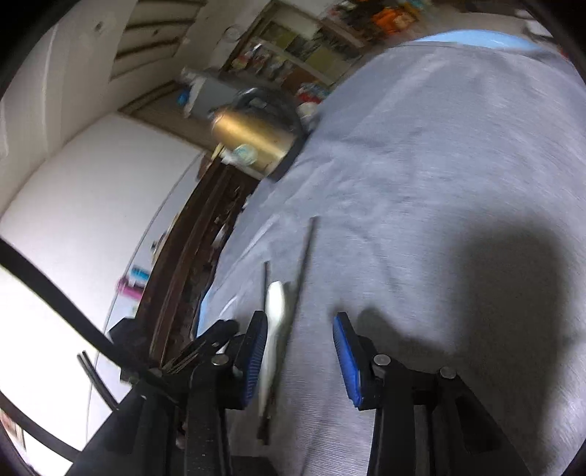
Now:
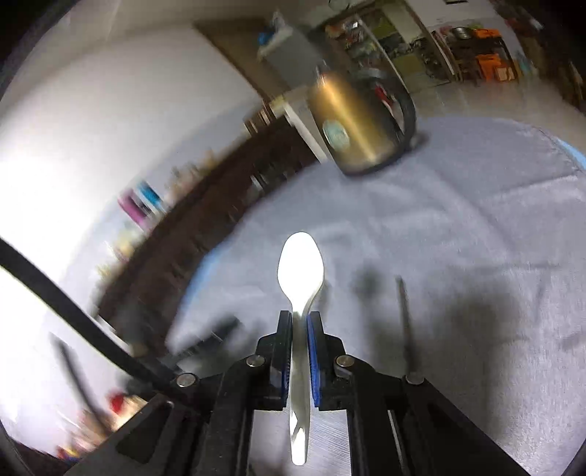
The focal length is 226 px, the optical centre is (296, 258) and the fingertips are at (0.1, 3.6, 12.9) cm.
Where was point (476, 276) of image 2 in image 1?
[353, 186]
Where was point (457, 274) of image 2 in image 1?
[341, 195]
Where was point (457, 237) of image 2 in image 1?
[339, 171]
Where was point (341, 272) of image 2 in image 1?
[274, 248]
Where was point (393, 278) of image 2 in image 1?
[302, 229]
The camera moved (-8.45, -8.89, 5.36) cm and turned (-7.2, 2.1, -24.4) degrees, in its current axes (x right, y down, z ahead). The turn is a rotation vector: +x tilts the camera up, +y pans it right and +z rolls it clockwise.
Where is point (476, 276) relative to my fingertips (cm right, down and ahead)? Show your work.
Match in image 1: (353, 186)
Lens distortion: too large to triangulate
Depth by eye ≈ 16.0 cm
Right of the camera ≈ 16.8 cm
Down from the camera ≈ 1.7 cm
From the fingertips = (right, down, depth) − fingertips = (16.8, 1.7, 16.0) − (0.1, 3.6, 12.9) = (16.7, -1.9, 3.1) cm
Between the fingers? no
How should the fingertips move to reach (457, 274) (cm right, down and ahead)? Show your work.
Match in image 1: (341, 195)
Lens distortion: too large to triangulate
Depth by eye ≈ 17.7 cm
Right of the camera ≈ 15.6 cm
Down from the camera ≈ 1.6 cm
From the fingertips = (right, down, depth) − fingertips = (15.6, 1.6, 17.7) − (0.1, 3.6, 12.9) = (15.5, -2.0, 4.8) cm
Between the fingers? no
